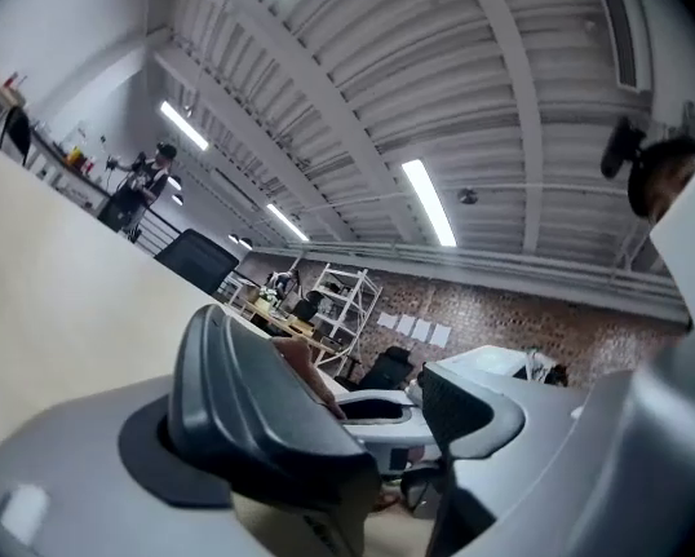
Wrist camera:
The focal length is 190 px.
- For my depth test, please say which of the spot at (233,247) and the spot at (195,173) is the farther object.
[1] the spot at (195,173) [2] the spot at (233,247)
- [2] the spot at (233,247)
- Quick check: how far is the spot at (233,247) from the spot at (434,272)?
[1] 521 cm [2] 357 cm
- [1] 521 cm
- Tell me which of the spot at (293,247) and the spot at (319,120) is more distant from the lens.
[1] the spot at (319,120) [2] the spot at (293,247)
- [2] the spot at (293,247)
